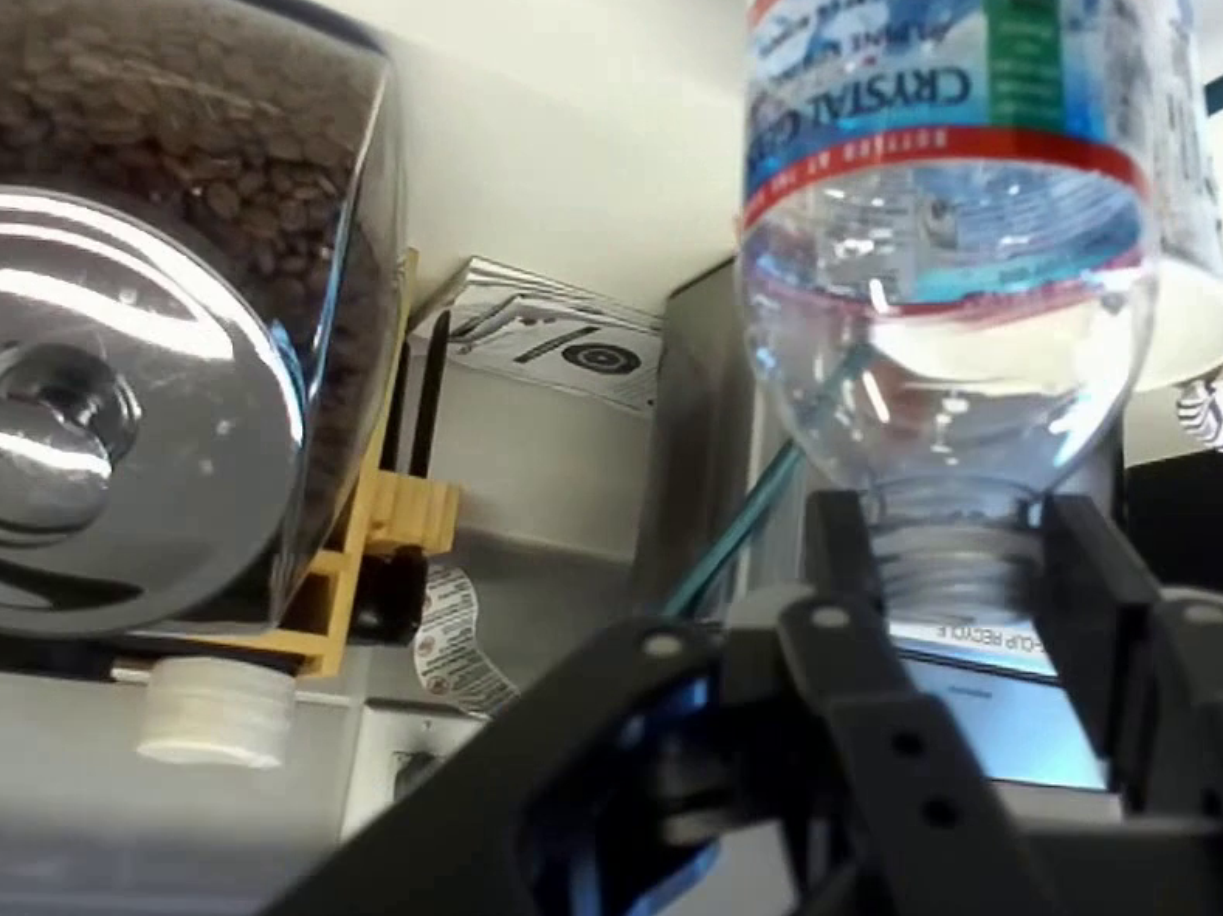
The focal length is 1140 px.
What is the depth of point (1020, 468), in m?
0.163
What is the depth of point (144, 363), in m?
0.296
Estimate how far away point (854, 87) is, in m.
0.161
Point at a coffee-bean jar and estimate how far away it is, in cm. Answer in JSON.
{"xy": [73, 330], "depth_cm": 29.0}
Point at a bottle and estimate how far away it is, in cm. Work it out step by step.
Location: (949, 237)
Edges: (740, 254), (1157, 254)
Size in the image = 1157 − 740 = 417 px
True size ≈ 6.0 cm
Depth = focal length × true size ÷ size in the image = 1140 × 6.0 ÷ 417 = 16.4 cm
